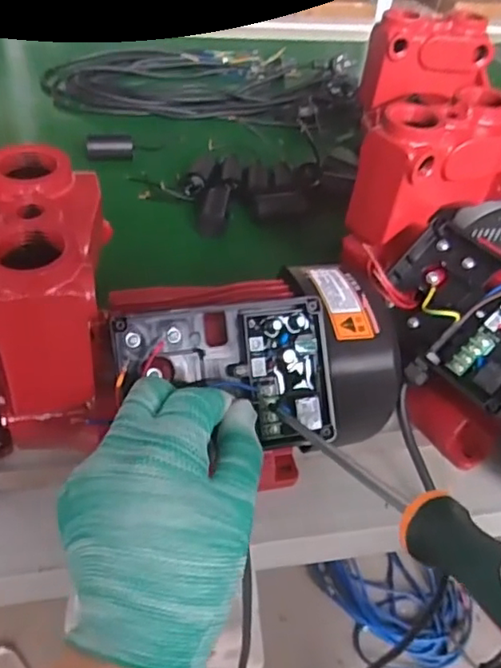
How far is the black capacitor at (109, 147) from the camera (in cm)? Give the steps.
Edge pixels: (85, 148), (134, 147)
Real span ≈ 6.2 cm
Span in pixels = sqrt((134 - 85)^2 + (148 - 147)^2) = 49 px
Focal length ≈ 580 px
Distance from the camera = focal length * real span / span in pixels = 580 * 6.2 / 49 = 73.4 cm
